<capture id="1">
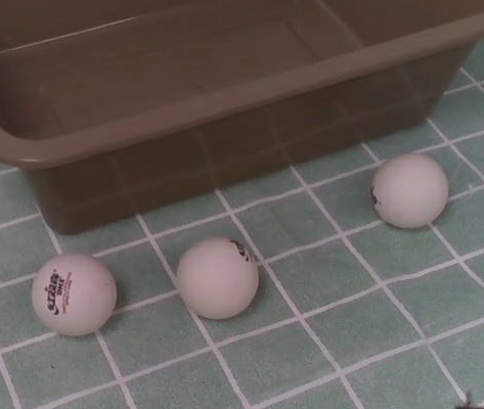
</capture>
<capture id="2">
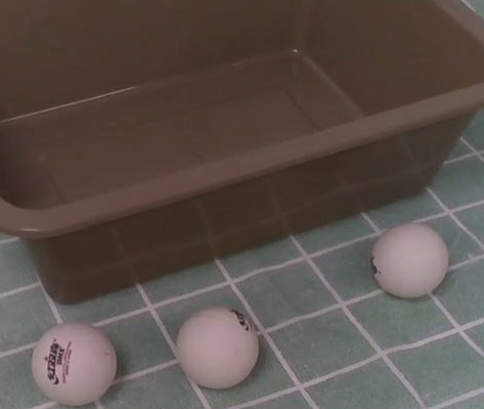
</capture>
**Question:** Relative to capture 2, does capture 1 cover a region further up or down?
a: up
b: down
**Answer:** b

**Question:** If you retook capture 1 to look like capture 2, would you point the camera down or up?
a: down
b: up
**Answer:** b

